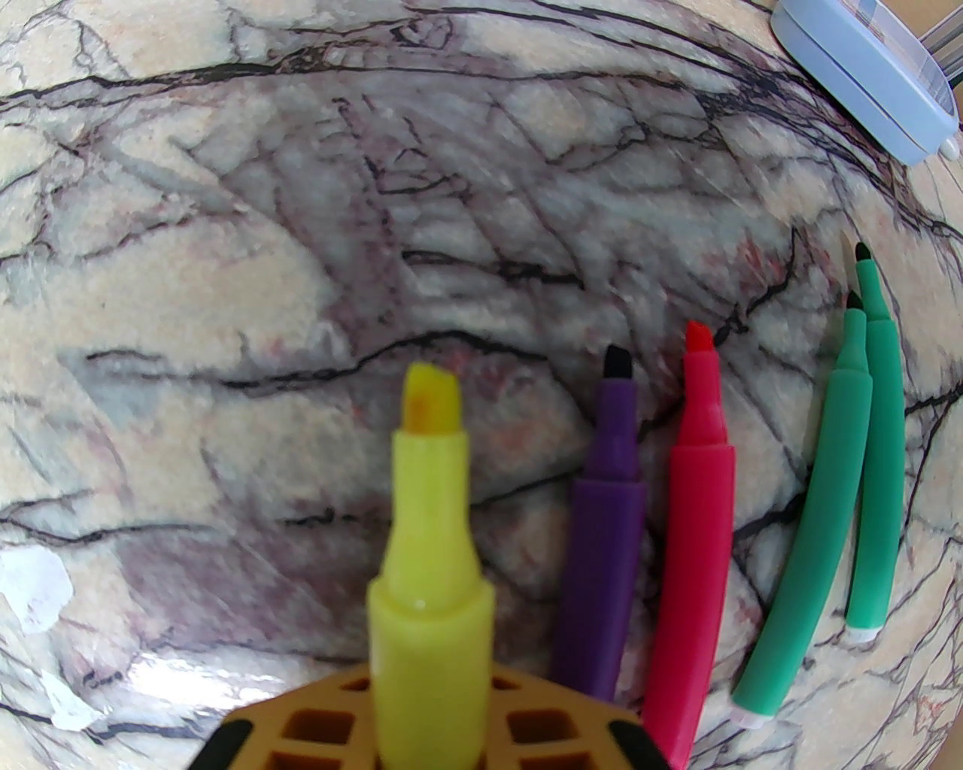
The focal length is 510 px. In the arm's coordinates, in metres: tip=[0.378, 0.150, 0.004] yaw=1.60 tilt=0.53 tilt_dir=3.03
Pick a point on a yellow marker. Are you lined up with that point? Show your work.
Yellow marker: at (429, 600)
Going straight down, the gripper lands at: (445, 640)
Error right in the image ≈ -0.005 m
Error up in the image ≈ 0.021 m
Image right, in the arm's axes = (cos(yaw), sin(yaw)) = (cos(1.60), sin(1.60)) = (-0.029, 1.000)
Image up, in the arm's axes = (-sin(yaw), cos(yaw)) = (-1.000, -0.029)
Move = error right × image right + error up × image up = -0.005 × (-0.029, 1.000) + 0.021 × (-1.000, -0.029) = (-0.021, -0.006) m
New position = tip + move = (0.378, 0.150) + (-0.021, -0.006) = (0.357, 0.144) m
Distance to move = √((-0.021)² + (-0.006)²) = 0.022 m
Lined up (within 0.02 m)? 0.022 ≥ 0.02, so no
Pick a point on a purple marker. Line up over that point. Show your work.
Purple marker: at (610, 493)
Going straight down, the gripper lands at: (445, 640)
Error right in the image ≈ 0.030 m
Error up in the image ≈ 0.029 m
Image right, in the arm's axes = (cos(yaw), sin(yaw)) = (cos(1.60), sin(1.60)) = (-0.029, 1.000)
Image up, in the arm's axes = (-sin(yaw), cos(yaw)) = (-1.000, -0.029)
Move = error right × image right + error up × image up = 0.030 × (-0.029, 1.000) + 0.029 × (-1.000, -0.029) = (-0.030, 0.029) m
New position = tip + move = (0.378, 0.150) + (-0.030, 0.029) = (0.348, 0.179) m
Distance to move = √((-0.030)² + 0.029²) = 0.042 m
Already lined up (within 0.02 m)? 0.042 ≥ 0.02, so no
